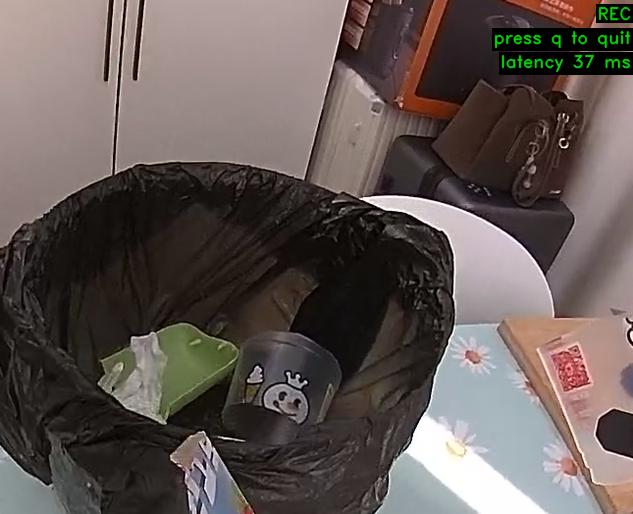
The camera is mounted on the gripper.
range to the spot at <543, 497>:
49.5 cm
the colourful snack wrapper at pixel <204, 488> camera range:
13.6 cm
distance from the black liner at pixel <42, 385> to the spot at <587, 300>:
131.4 cm
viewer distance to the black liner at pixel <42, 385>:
24.5 cm
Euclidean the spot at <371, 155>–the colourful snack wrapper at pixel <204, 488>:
129.6 cm
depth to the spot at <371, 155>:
138.9 cm
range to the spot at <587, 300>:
131.8 cm
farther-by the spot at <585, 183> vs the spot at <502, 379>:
69.5 cm
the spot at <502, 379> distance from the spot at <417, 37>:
79.8 cm
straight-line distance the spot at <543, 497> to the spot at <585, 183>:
98.7 cm
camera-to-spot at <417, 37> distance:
116.7 cm
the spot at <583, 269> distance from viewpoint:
133.2 cm
